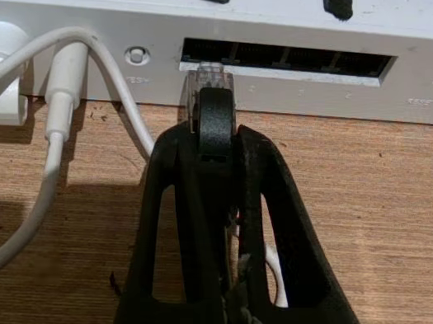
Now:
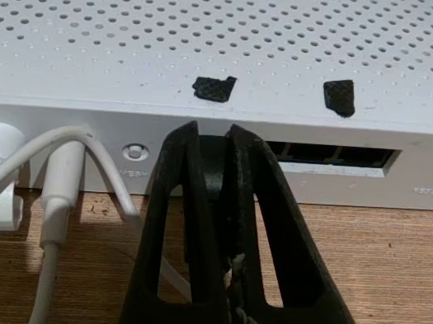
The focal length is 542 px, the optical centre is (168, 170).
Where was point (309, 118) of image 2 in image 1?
[308, 20]
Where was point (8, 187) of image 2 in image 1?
[13, 83]
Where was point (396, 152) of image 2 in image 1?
[392, 59]
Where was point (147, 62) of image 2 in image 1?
out of view
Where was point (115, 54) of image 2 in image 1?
out of view
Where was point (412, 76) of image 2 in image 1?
out of view
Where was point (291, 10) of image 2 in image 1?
out of view
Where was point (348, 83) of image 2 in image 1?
out of view
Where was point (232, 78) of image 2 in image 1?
out of view
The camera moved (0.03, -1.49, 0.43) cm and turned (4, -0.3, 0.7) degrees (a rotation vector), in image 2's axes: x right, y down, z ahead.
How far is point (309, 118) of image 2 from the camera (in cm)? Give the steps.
Same point in image 1: (308, 20)
Lens distortion: small
With the camera's turn undone = (308, 20) rotated by (-4, 0.3, -0.7) degrees = (307, 58)
Disparity in y = 58 − 118 = -60 px
Pixels from centre = 58 − 170 = -112 px
Depth = (focal length × move down − pixels from centre × move ahead) / disparity = (542 × (-1.49) − (-112) × 0.43) / (-60) = (-807.58 − (-48.16)) / (-60) = -759.42 / (-60) = 12.7 cm
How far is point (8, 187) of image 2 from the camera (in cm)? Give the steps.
Same point in image 1: (13, 83)
Lens distortion: small
With the camera's turn undone = (13, 83) rotated by (-4, 0.3, -0.7) degrees = (17, 123)
Disparity in y = 123 − 187 = -64 px
Pixels from centre = 123 − 170 = -47 px
Depth = (focal length × move down − pixels from centre × move ahead) / disparity = (542 × (-1.49) − (-47) × 0.43) / (-64) = (-807.58 − (-20.21)) / (-64) = -787.37 / (-64) = 12.3 cm
